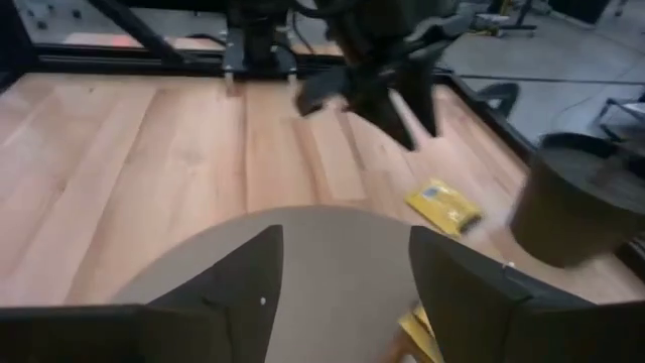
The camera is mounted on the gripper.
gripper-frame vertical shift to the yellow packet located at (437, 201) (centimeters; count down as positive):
10
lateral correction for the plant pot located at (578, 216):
right
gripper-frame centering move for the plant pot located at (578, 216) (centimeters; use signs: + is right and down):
[21, 7]
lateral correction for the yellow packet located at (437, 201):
right
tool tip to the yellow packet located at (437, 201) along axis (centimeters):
25
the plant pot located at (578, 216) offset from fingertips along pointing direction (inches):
6
